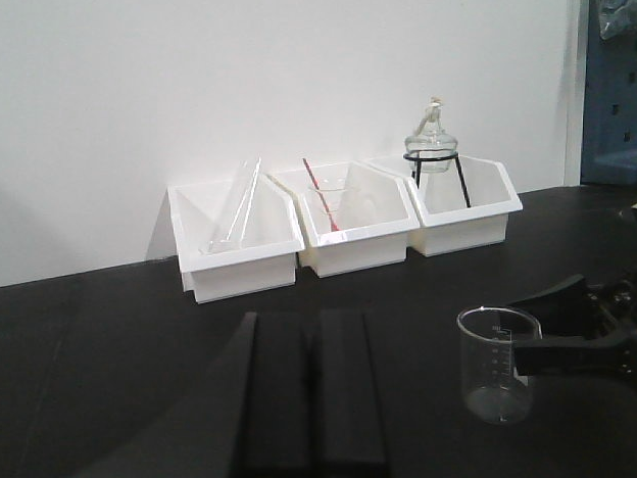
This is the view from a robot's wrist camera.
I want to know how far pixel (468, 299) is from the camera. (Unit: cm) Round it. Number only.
58
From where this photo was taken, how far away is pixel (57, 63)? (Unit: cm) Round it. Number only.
68
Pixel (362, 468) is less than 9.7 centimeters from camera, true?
Yes.
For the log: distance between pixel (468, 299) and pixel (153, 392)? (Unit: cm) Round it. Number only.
35
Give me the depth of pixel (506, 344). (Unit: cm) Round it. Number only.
35
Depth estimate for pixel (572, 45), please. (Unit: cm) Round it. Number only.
92
